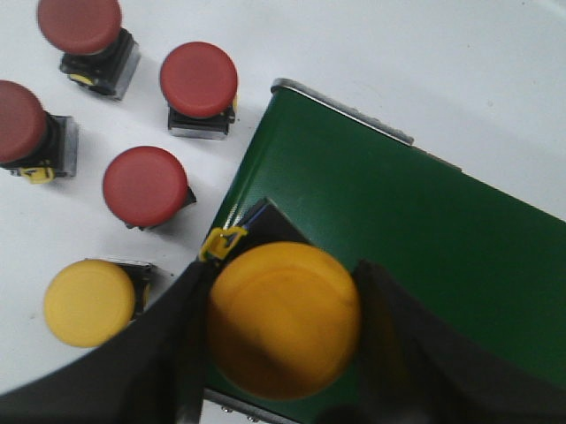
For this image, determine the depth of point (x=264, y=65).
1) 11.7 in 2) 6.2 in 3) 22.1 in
1
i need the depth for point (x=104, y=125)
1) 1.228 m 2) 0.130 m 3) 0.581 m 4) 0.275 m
4
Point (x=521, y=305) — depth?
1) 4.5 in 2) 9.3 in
2
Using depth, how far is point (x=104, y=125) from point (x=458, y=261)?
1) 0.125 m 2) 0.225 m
2
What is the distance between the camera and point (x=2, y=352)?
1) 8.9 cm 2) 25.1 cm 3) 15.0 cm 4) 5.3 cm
2
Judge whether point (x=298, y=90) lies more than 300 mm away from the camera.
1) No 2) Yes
1
